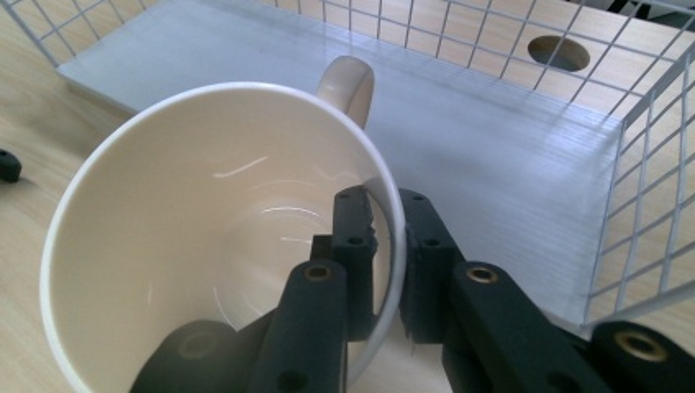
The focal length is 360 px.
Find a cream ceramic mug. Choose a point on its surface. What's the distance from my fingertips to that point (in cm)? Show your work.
Where the fingertips would meet: at (375, 216), depth ≈ 11.2 cm
Cream ceramic mug: at (194, 210), depth ≈ 16.0 cm
Forward = object depth − fingertip depth = 16.0 − 11.2 = 4.8 cm
Right of the fingertips ≈ -7.8 cm
Down from the fingertips ≈ 0.0 cm
Total distance = √(forward² + right² + down²) = √(4.8² + (-7.8)² + 0.0²) = 9.2 cm
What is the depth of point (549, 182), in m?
0.210
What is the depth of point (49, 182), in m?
0.237
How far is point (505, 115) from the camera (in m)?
0.241
